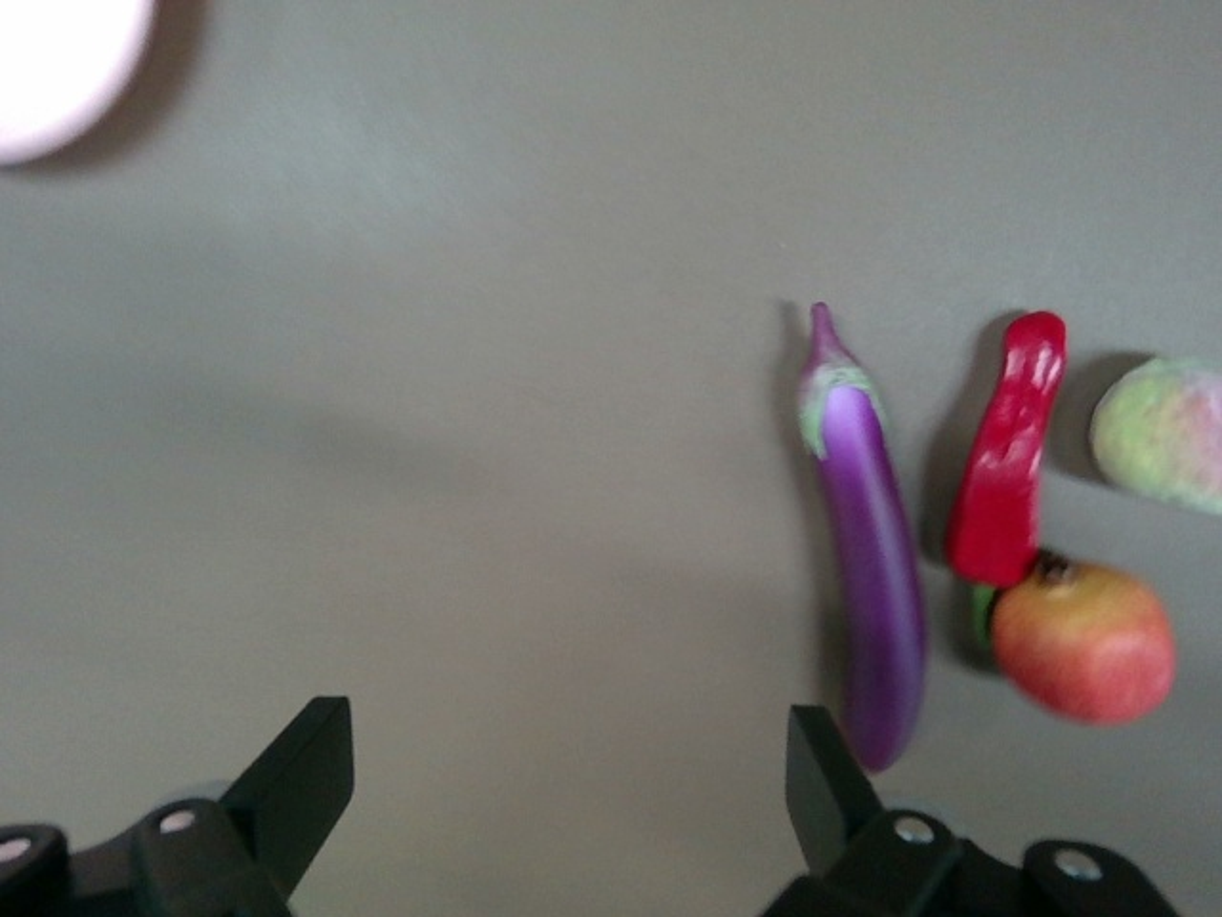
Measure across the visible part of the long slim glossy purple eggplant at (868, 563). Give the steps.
True size ≈ 22.9 cm
Opposite edges: (835, 330), (896, 758)
Apparent size = √((896 - 835)² + (758 - 330)²) = 432 px
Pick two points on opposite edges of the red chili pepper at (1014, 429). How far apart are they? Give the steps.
True size ≈ 13.5 cm
Opposite edges: (984, 582), (1038, 312)
Apparent size = √((1038 - 984)² + (582 - 312)²) = 275 px
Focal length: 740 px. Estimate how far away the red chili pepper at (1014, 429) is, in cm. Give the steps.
Distance from the camera = focal length · true size / apparent size = 740 · 13.5 / 275 = 36.3 cm
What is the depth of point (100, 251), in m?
0.382
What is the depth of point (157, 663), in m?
0.428
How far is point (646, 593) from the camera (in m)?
0.407
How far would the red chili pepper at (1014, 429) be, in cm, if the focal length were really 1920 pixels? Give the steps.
Distance from the camera = focal length · true size / apparent size = 1920 · 13.5 / 275 = 94.3 cm
